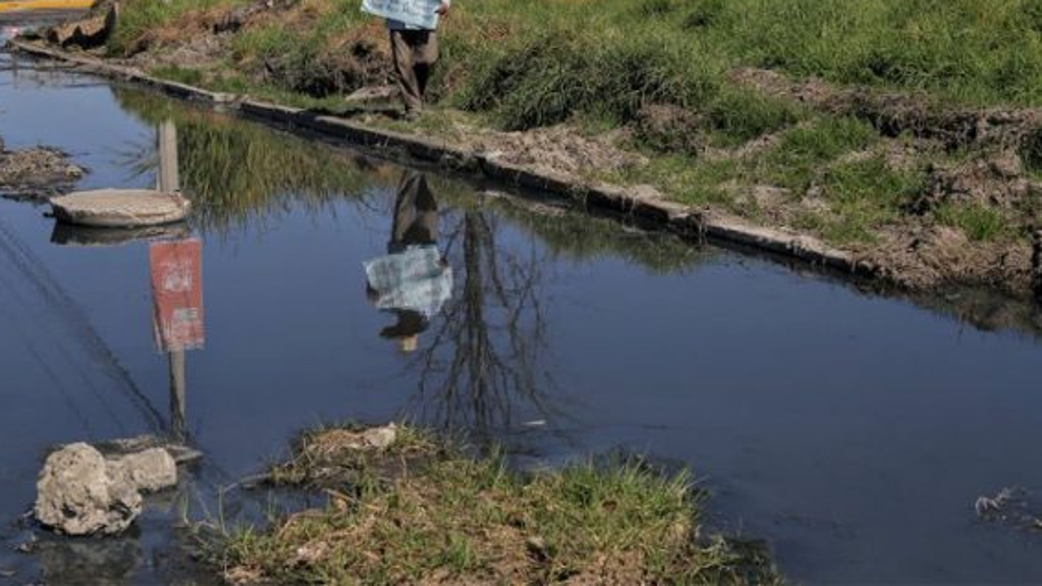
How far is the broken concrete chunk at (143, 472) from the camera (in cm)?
557.8
